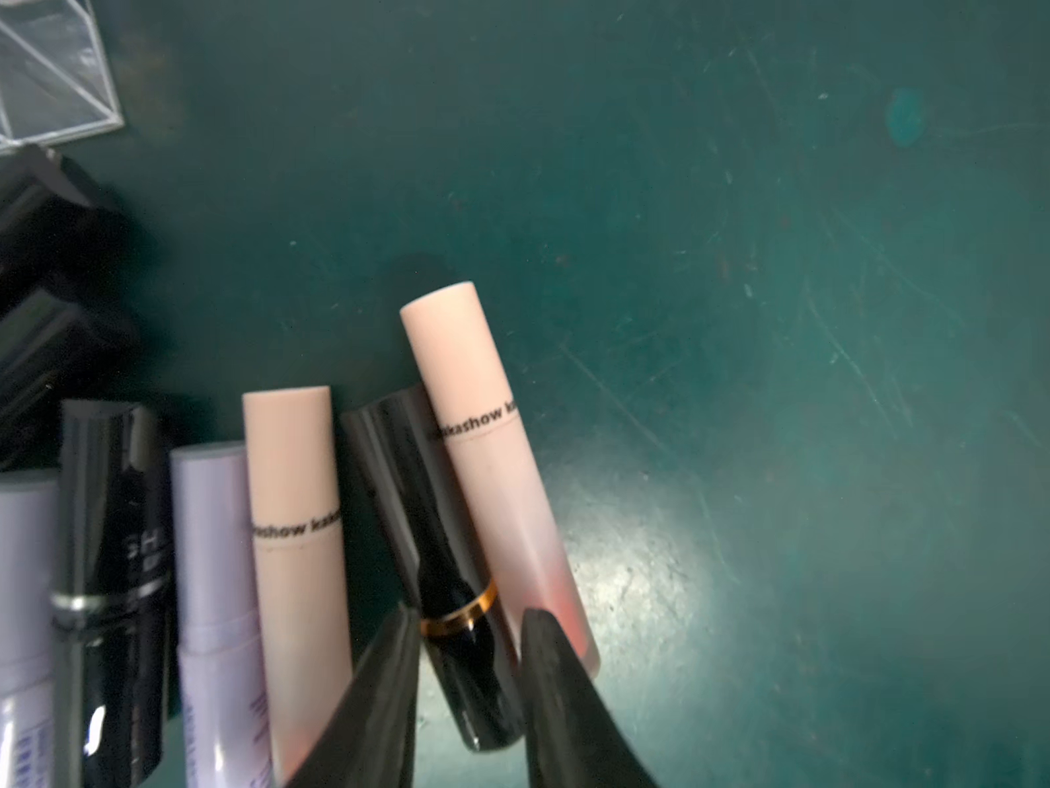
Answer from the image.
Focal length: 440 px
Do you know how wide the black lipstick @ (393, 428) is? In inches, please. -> 0.7 inches
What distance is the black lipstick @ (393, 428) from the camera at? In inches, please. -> 3.8 inches
